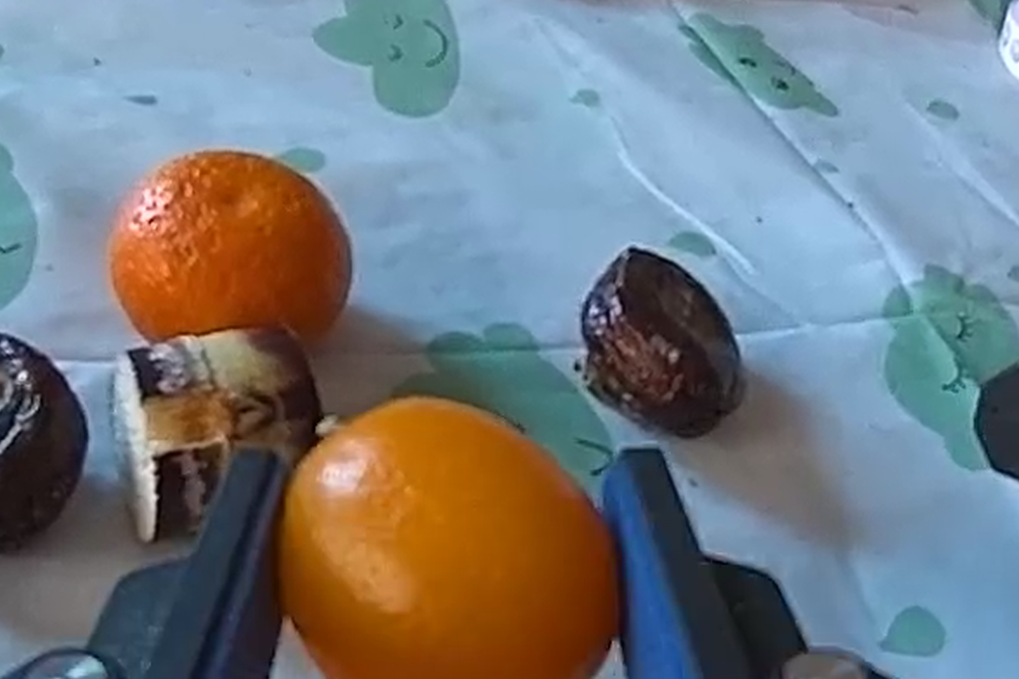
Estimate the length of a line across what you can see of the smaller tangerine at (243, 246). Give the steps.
Physical size ≈ 4.6 cm
Edges: (110, 242), (350, 250)
Size in pixels = sqrt((350 - 110)^2 + (250 - 242)^2) = 240 px
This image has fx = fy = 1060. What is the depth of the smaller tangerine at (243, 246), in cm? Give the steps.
Distance from the camera = focal length * physical size / size in pixels = 1060 * 4.6 / 240 = 20.3 cm
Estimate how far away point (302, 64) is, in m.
0.303
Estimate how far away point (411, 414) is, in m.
0.110
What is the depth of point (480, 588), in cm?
9.7
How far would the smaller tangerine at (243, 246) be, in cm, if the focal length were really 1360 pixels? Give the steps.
Distance from the camera = focal length * physical size / size in pixels = 1360 * 4.6 / 240 = 26.1 cm
